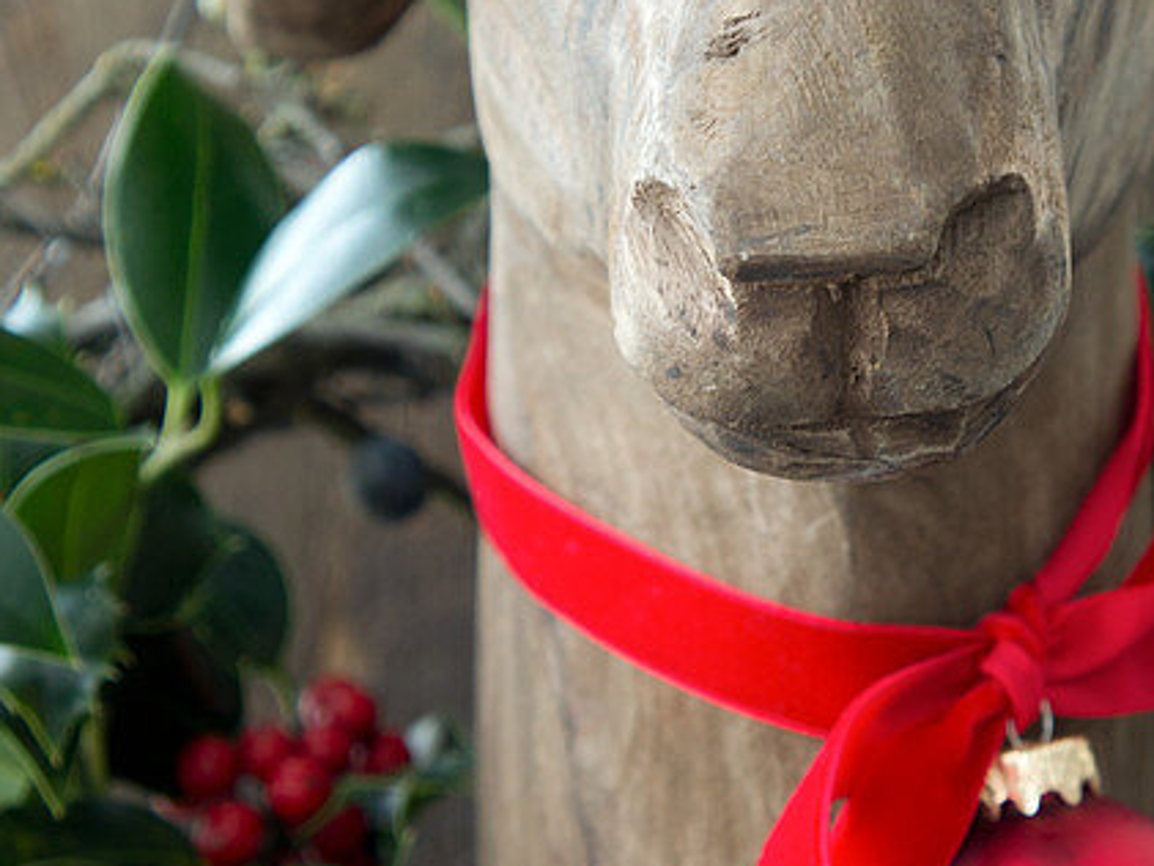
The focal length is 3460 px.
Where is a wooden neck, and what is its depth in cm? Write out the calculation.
Pixel: (807, 519)
Edges: (494, 404), (1084, 489)
Apparent size = √((1084 - 494)² + (489 - 404)²) = 596 px
Physical size ≈ 7.8 cm
Distance = focal length · physical size / apparent size = 3460 · 7.8 / 596 = 45.3 cm
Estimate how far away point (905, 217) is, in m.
0.364
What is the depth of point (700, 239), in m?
0.366
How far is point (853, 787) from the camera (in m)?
0.435
